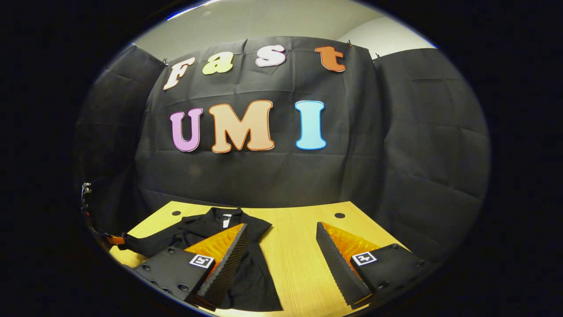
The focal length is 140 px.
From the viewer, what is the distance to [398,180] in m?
0.642

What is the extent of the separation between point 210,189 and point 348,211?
2.475 ft

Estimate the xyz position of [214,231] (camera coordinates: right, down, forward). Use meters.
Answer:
(-0.236, 0.249, 0.458)

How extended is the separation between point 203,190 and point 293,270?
69.5 centimetres

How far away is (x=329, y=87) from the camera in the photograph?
25.00 inches

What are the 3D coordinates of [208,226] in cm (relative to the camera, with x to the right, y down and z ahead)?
(-27.4, 23.9, 48.7)

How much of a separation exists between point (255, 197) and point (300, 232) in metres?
0.358

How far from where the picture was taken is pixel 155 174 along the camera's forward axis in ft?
2.499

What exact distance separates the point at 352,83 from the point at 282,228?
3.035 feet

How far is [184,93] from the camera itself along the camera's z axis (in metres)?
0.664

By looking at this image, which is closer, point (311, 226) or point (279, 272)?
point (279, 272)

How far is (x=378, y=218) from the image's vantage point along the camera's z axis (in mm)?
781

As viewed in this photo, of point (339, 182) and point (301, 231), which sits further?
point (339, 182)

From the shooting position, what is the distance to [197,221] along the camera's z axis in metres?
0.506

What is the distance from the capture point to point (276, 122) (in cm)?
69.1

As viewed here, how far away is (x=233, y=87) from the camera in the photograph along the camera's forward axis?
664 millimetres

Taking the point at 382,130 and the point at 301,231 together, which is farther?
the point at 382,130

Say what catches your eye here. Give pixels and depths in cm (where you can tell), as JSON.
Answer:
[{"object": "table", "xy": [299, 264], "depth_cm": 33.2}, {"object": "garment", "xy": [206, 231], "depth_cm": 45.0}, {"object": "held sleeve", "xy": [132, 242]}]
